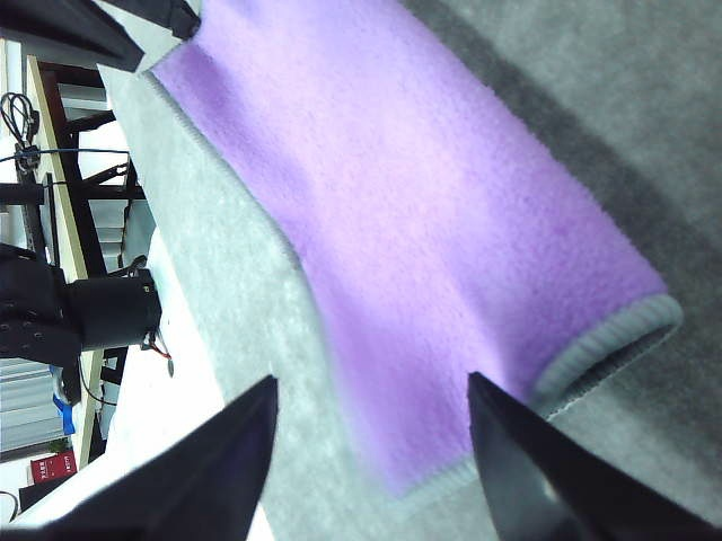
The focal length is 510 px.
the spot at pixel x=433, y=233 depth:
6 inches.
the spot at pixel x=376, y=505 to the spot at pixel x=552, y=183 dist:
6 inches.
greater camera distance (the spot at pixel x=380, y=329, the spot at pixel x=552, y=183):
The spot at pixel x=380, y=329.
